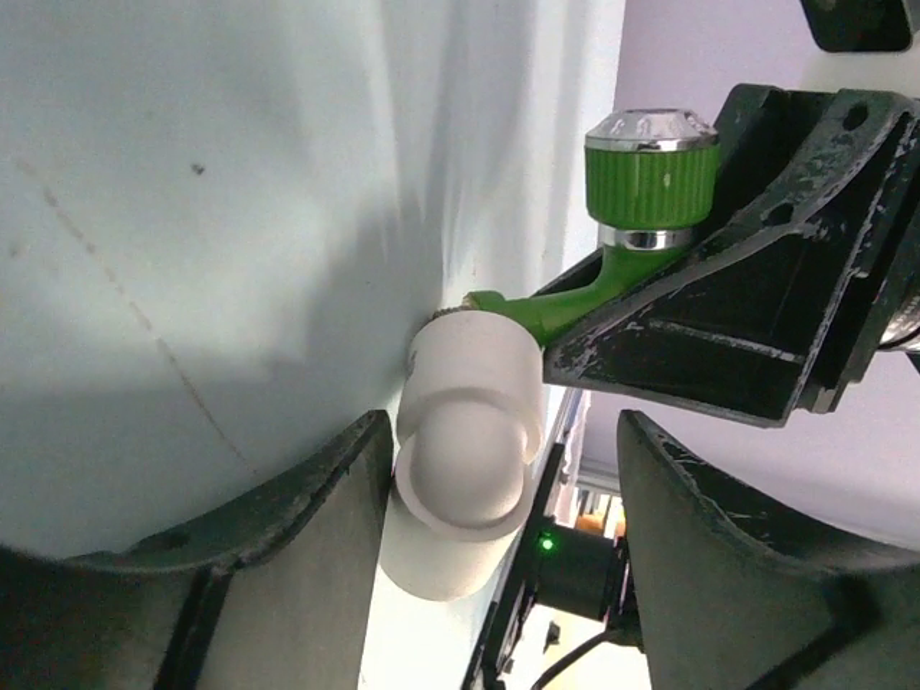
If a robot correctly reported which side of the short white pipe fitting at (466, 439) the green faucet at (649, 187) is on, what did it report, left or right?
=> Right
Does the short white pipe fitting at (466, 439) sit sideways between the green faucet at (649, 187) and the image's right edge?
=> No
If the items were numbered upward starting from the bottom of the picture, which of the green faucet at (649, 187) or the short white pipe fitting at (466, 439) gets the larger number?
=> The green faucet
With y pointing up, when moving the mouse from the short white pipe fitting at (466, 439) to the green faucet at (649, 187), is the vertical offset negative or positive?
=> Positive
